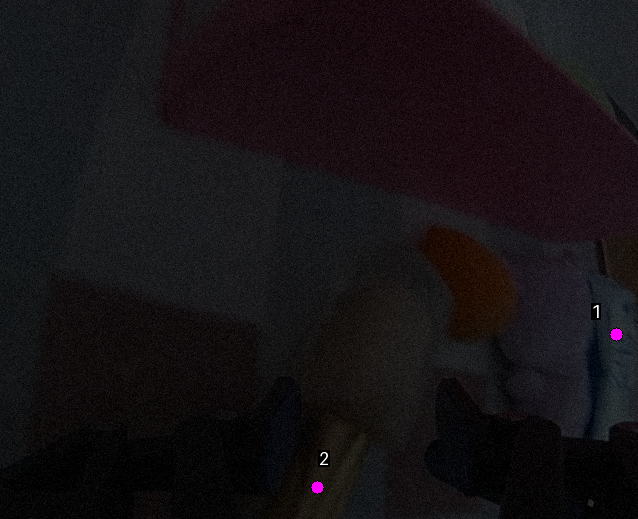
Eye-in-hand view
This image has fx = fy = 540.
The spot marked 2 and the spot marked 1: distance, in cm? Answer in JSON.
{"value_cm": 27.3}
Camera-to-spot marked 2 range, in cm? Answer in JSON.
{"value_cm": 13.4}
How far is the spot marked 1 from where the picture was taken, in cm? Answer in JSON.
{"value_cm": 32.2}
